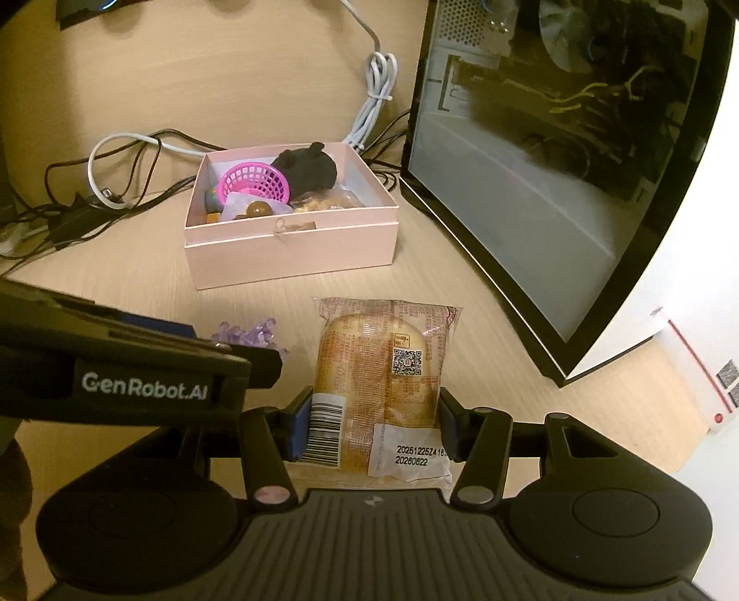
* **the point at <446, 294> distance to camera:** 33.6 centimeters
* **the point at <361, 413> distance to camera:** 12.5 centimeters
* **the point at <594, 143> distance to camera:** 19.4 centimeters
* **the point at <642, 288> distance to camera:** 19.0 centimeters
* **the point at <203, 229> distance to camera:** 26.0 centimeters
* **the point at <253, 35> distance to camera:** 32.3 centimeters
